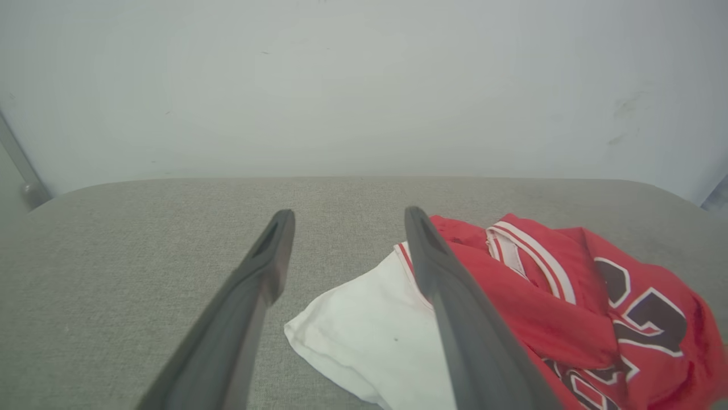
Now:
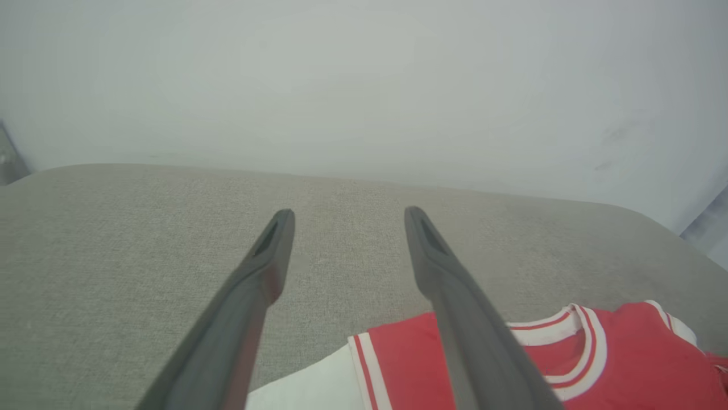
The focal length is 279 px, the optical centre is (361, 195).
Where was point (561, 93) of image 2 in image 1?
[560, 72]
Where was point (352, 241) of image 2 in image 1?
[362, 232]
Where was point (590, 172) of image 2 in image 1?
[599, 150]
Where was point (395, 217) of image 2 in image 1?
[403, 207]
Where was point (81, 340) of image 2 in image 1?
[114, 338]
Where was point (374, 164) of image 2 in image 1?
[380, 161]
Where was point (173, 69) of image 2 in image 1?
[180, 87]
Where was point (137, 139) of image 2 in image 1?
[151, 158]
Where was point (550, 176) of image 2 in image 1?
[558, 157]
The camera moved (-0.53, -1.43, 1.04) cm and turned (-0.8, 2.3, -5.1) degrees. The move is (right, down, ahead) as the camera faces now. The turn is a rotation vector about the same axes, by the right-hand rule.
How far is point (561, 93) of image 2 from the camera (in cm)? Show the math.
In image 1: (560, 72)
Lens distortion: small
With the camera's turn undone = (560, 72) rotated by (0.8, -2.3, 5.1) degrees = (555, 88)
Disparity in x = 555 − 561 = -6 px, too small to triangulate
Depth by eye ≈ 59.5 cm
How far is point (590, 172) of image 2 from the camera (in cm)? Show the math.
In image 1: (599, 150)
Lens distortion: too large to triangulate
Depth by eye ≈ 71.8 cm
